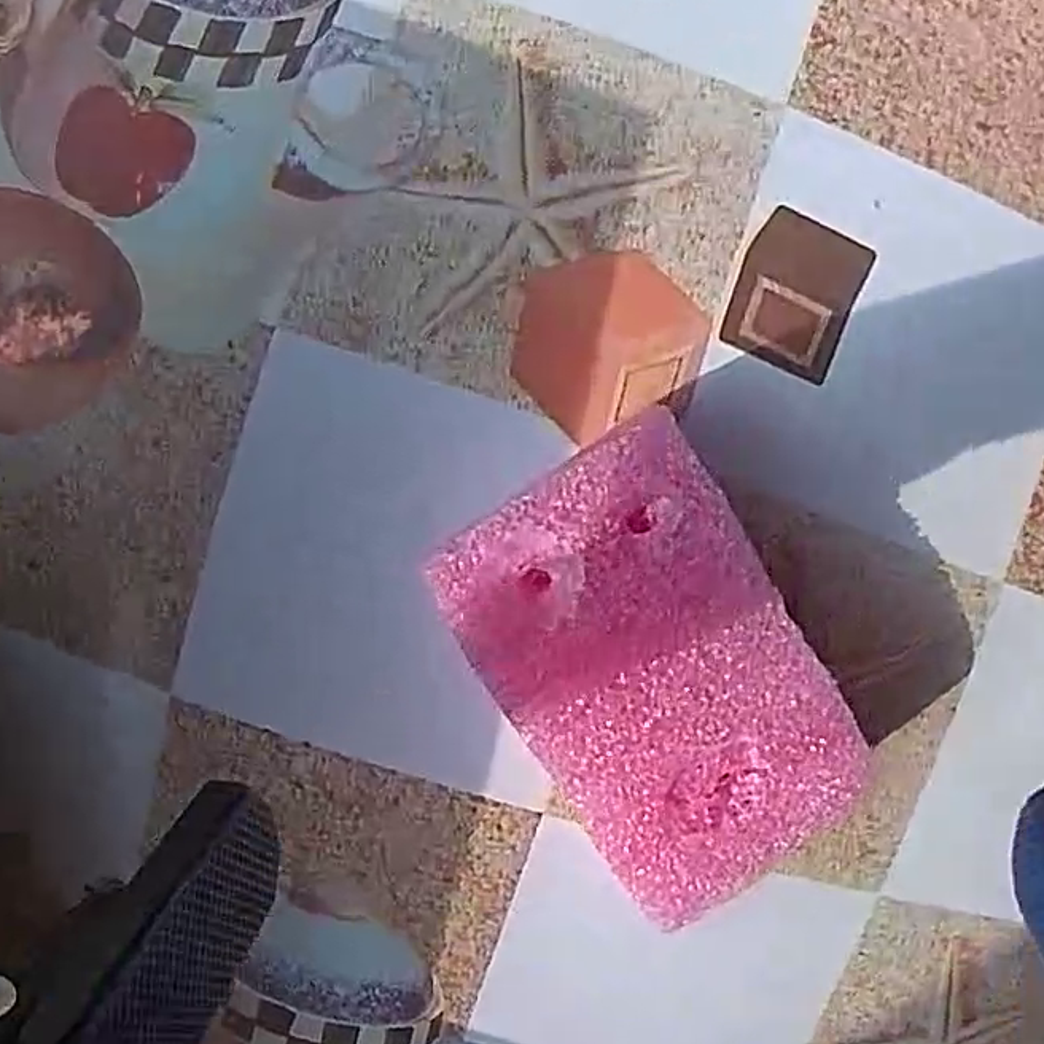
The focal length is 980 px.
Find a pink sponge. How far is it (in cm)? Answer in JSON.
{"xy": [618, 615], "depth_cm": 13.8}
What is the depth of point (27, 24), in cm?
13.1
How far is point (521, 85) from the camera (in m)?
0.146
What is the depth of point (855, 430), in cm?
16.1
